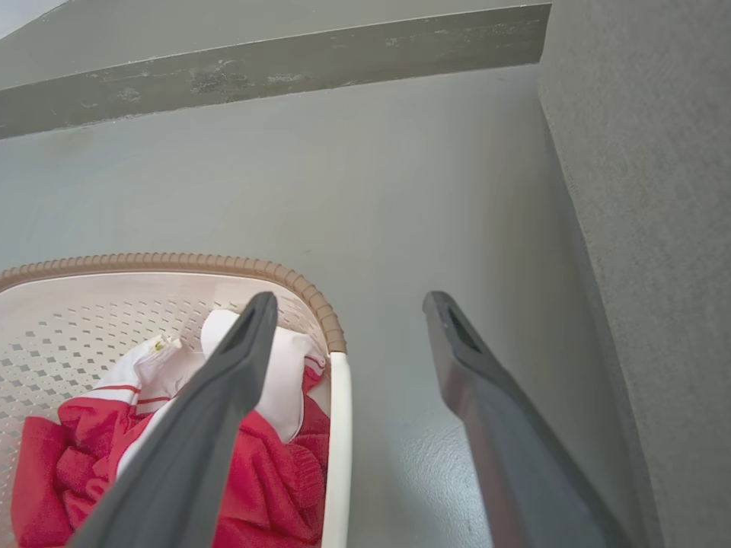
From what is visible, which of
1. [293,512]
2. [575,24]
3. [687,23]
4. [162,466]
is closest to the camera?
[162,466]

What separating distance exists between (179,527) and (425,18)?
505mm

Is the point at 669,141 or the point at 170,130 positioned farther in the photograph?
the point at 170,130

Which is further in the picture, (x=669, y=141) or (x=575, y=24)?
(x=575, y=24)

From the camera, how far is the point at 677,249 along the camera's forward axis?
163 millimetres

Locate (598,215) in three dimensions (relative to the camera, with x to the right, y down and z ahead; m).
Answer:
(0.136, -0.034, 0.227)

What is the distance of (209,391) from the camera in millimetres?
72

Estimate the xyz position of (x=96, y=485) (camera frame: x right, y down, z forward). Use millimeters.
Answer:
(-178, 141, 231)

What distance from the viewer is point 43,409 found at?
0.900 feet

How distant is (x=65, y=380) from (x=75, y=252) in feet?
0.653

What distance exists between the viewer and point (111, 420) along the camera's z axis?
0.253m

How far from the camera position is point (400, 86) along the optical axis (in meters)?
0.480

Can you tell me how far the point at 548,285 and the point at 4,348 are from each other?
0.434 metres

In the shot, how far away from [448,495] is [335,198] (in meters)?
0.292

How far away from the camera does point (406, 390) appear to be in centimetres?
30.6

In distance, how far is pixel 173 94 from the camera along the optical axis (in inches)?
19.18

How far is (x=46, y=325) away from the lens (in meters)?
0.252

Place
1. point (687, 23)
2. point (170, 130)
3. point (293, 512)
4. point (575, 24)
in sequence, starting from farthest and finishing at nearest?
point (170, 130) > point (575, 24) > point (293, 512) > point (687, 23)

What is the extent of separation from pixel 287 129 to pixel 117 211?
233 millimetres

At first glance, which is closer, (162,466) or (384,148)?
(162,466)

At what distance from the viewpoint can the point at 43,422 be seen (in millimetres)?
261

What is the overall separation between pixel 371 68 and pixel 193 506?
51.1 centimetres

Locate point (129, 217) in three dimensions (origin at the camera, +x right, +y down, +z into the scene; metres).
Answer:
(-0.283, -0.068, 0.425)
